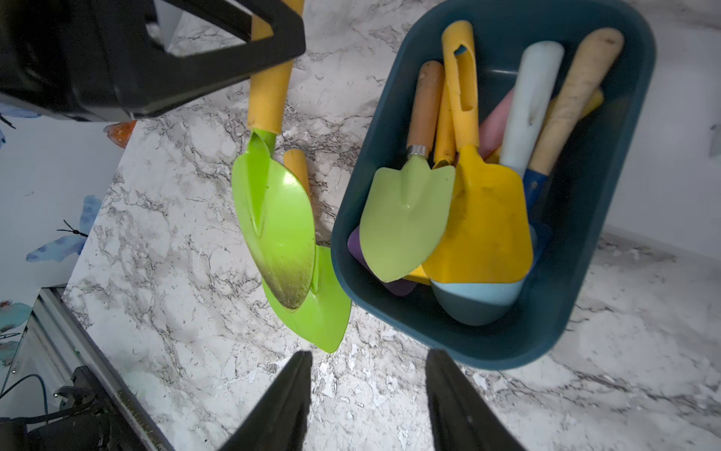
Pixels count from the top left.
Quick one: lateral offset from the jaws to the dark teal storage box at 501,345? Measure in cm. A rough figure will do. right by 9
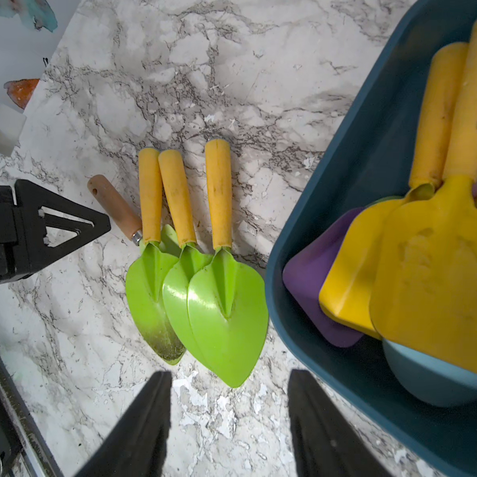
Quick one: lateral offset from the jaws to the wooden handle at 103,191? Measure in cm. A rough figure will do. left by 13
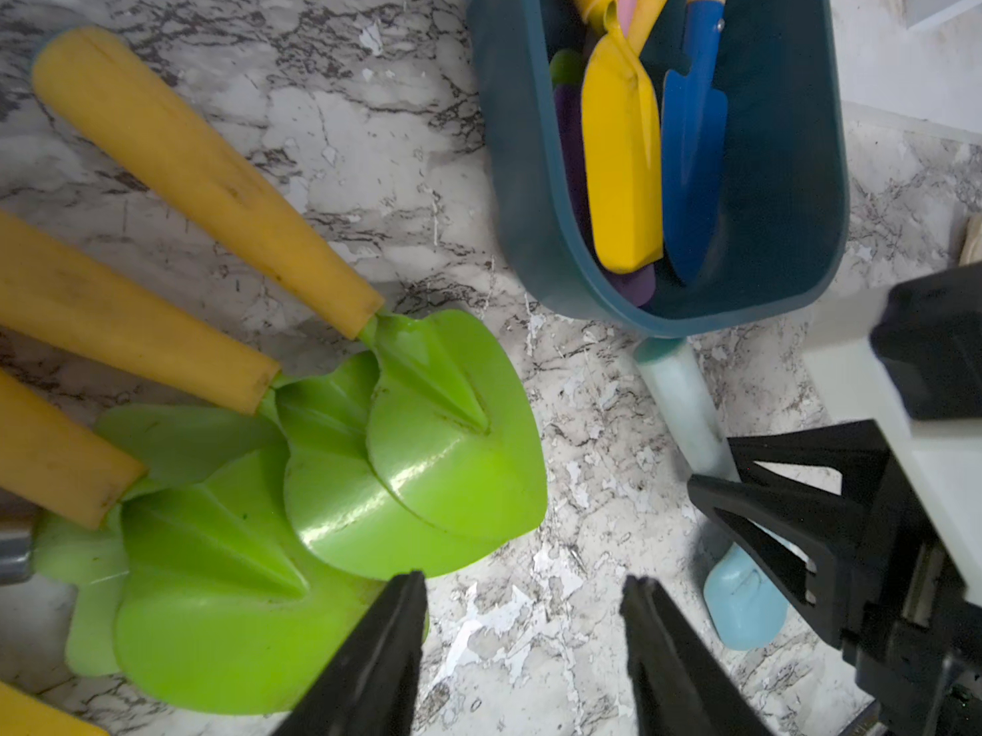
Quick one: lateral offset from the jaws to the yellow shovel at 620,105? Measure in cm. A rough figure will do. right by 4
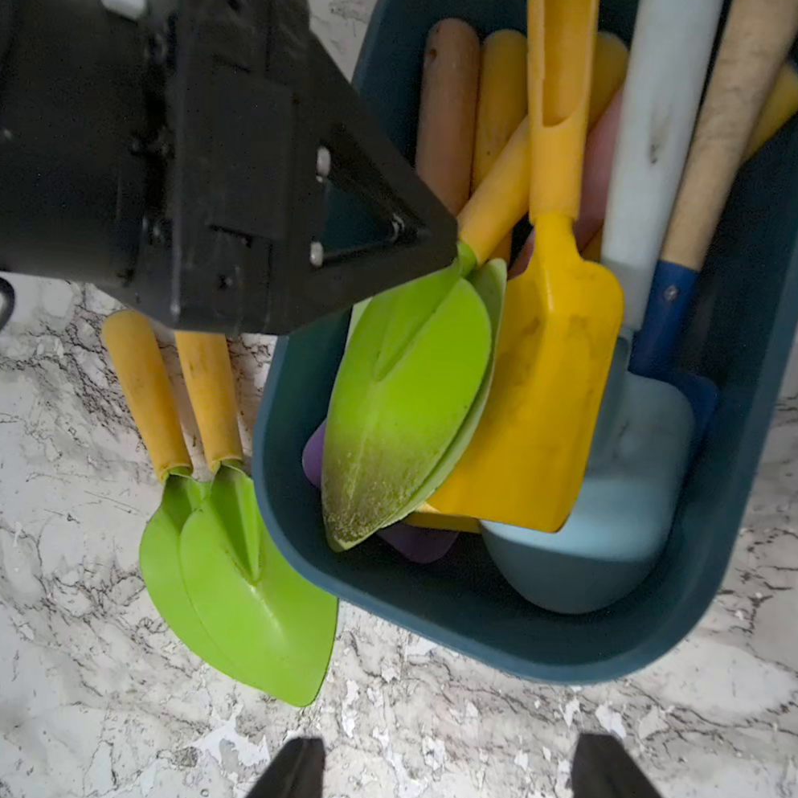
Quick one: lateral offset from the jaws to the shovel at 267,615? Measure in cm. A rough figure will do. left by 8
